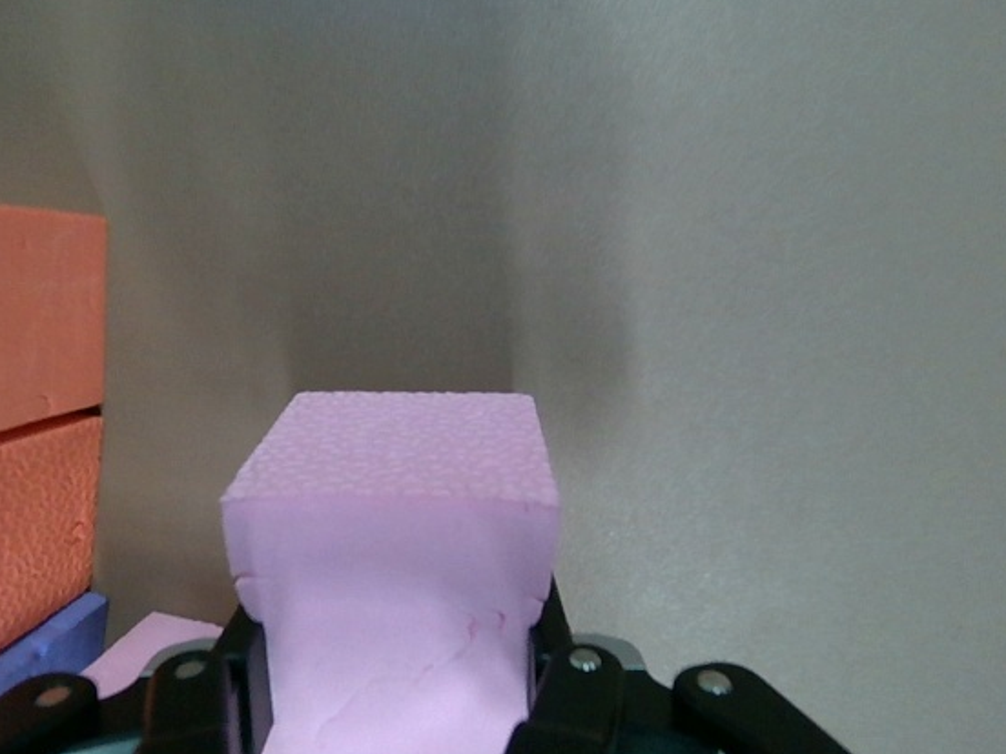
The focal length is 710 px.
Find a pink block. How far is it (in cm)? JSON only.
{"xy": [389, 519], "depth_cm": 12.4}
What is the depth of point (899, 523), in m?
0.199
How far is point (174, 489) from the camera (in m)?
0.227
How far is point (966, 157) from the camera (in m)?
0.189
